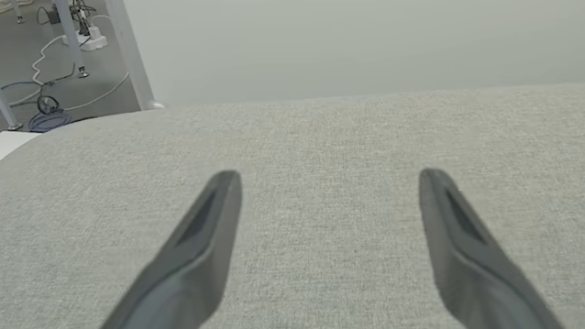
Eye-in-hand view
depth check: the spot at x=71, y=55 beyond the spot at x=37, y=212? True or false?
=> True
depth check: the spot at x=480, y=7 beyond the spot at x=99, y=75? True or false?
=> False
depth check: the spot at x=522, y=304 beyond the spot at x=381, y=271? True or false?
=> False
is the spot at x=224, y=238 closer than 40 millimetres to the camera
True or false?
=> False
